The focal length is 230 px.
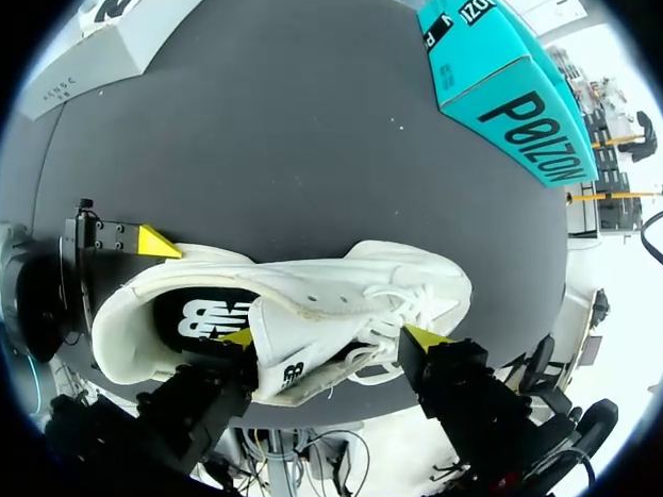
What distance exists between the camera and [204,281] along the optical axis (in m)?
0.099

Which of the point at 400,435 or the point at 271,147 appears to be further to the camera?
the point at 400,435

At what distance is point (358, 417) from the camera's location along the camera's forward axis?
219 mm

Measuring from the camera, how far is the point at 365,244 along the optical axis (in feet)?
0.669

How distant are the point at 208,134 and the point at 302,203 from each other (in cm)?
11.4

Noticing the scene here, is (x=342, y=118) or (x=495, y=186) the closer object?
(x=342, y=118)

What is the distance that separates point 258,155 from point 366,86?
14.7 cm

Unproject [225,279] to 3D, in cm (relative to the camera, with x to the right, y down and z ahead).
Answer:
(-4.9, 1.4, 9.6)

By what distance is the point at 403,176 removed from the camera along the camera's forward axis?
0.717 feet

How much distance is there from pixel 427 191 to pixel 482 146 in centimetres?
15.4

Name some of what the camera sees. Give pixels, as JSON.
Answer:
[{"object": "tongue", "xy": [315, 327]}]

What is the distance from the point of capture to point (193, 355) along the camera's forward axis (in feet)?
0.209

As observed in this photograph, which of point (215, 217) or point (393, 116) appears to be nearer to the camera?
point (215, 217)

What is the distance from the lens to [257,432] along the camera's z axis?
0.711 metres

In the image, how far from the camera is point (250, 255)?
183 mm

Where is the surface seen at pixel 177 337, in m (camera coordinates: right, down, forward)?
(-0.113, 0.065, 0.127)

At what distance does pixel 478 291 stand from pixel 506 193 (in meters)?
0.168

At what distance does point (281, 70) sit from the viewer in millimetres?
179
